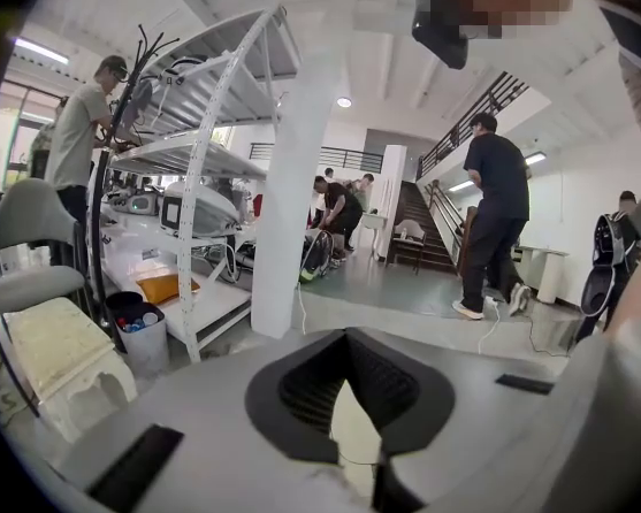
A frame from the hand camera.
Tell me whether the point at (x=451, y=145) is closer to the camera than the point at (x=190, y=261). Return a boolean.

false

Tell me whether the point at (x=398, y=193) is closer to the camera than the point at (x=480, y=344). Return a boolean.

false

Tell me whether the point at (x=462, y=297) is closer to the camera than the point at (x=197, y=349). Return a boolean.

false

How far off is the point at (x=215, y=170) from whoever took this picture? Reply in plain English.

Depth: 99.2 cm.

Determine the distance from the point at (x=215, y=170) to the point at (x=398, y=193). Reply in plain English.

Just about 233.3 cm.

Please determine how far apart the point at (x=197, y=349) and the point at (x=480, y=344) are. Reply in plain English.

I get 167.7 cm.

